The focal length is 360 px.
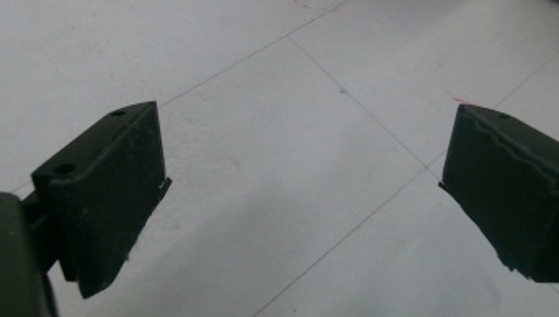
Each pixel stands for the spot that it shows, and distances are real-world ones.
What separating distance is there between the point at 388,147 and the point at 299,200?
45 mm

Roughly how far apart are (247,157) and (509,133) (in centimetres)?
9.3

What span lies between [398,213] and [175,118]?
0.326 feet

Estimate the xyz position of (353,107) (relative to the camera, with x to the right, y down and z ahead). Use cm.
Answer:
(3.3, -2.3, 15.9)

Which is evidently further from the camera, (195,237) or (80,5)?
(80,5)

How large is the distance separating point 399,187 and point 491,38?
104 millimetres

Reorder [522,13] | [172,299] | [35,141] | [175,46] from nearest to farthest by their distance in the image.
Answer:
1. [172,299]
2. [35,141]
3. [175,46]
4. [522,13]

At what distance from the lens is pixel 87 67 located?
0.535 feet

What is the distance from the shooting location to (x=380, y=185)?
5.59 inches

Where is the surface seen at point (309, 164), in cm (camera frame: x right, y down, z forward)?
(1.2, 0.2, 14.5)

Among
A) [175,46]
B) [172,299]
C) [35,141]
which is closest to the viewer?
[172,299]

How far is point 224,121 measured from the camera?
15.3cm

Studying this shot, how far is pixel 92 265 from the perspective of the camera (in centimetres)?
7.1

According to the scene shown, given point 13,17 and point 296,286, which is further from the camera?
point 13,17

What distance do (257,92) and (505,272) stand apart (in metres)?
0.121

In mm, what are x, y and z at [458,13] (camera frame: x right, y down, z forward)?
(96, -78, 189)

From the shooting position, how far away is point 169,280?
0.402 feet

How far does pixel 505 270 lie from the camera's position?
0.420 ft

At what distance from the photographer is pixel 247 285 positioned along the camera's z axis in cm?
12.3

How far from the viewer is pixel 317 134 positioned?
152 millimetres

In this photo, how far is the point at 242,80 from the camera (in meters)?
0.163

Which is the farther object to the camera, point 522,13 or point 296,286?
point 522,13

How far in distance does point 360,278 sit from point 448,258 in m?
0.034
